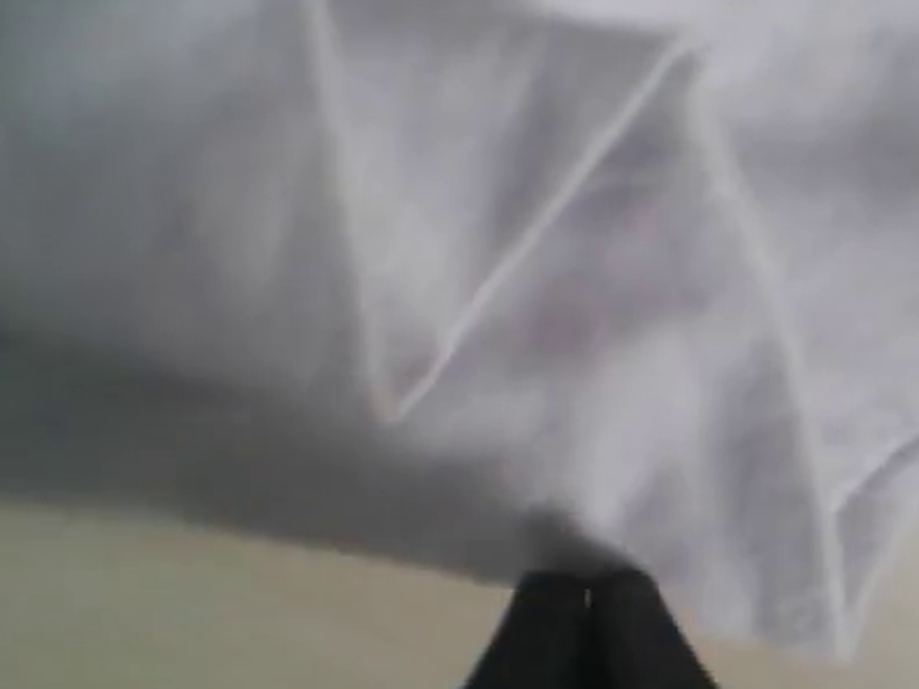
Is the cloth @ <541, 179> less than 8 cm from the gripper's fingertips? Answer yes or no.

Yes

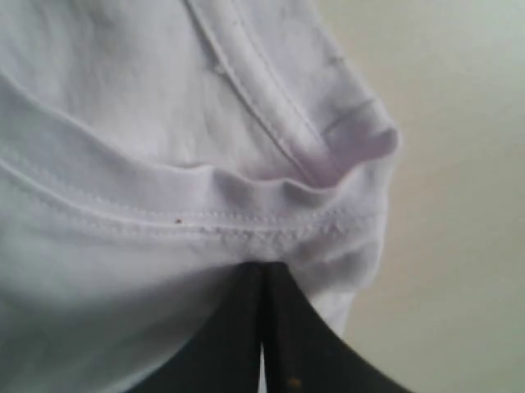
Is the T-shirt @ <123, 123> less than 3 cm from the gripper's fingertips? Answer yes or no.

No

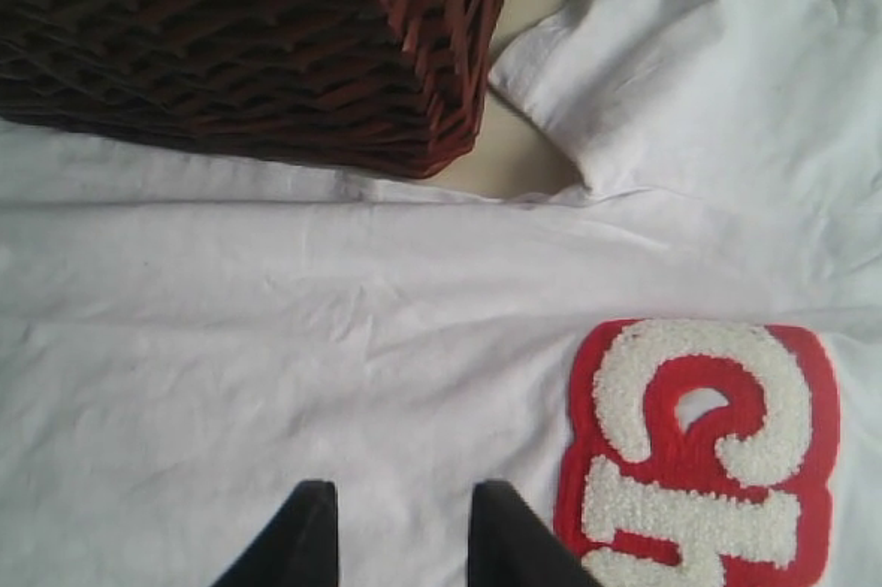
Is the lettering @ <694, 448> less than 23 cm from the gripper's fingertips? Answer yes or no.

Yes

